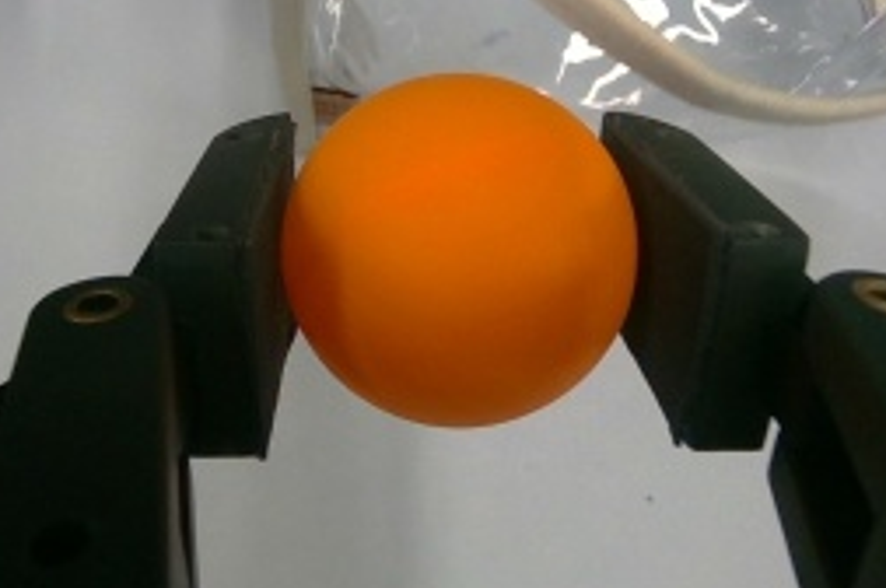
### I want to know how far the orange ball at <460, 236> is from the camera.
8.5 cm

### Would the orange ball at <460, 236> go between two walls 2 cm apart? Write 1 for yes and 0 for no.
0

